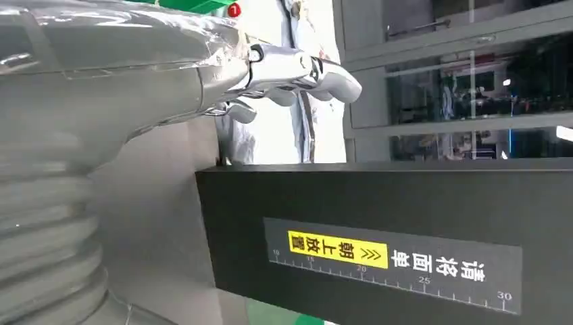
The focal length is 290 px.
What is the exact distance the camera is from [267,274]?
0.965 ft

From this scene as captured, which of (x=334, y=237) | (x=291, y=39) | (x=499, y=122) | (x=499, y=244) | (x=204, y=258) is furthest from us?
(x=499, y=122)

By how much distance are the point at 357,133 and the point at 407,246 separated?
2127 millimetres

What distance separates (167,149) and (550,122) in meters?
2.12

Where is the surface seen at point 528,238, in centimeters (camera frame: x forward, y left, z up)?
(17.3, -14.4, -4.5)

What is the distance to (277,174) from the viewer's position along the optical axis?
26.5cm

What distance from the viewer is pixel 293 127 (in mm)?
432

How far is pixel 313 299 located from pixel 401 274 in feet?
0.30

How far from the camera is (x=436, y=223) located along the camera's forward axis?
0.20 meters

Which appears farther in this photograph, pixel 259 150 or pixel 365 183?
pixel 259 150

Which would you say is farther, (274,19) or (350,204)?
(274,19)

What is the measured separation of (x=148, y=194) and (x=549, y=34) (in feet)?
6.88

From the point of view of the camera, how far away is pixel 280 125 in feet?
1.34

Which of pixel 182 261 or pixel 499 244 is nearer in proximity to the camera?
pixel 499 244

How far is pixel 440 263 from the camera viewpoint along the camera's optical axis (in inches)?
7.98

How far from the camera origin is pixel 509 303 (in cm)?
18.5

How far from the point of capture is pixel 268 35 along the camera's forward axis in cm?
39.7

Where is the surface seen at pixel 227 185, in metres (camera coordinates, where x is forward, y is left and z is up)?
(0.301, 0.067, -0.022)

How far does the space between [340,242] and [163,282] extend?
18.2 cm

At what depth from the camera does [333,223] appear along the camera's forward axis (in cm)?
24.3

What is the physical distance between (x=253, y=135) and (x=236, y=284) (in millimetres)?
176

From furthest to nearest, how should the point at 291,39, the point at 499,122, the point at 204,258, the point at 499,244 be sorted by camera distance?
the point at 499,122
the point at 291,39
the point at 204,258
the point at 499,244

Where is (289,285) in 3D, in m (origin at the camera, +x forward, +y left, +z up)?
(0.281, 0.002, -0.118)
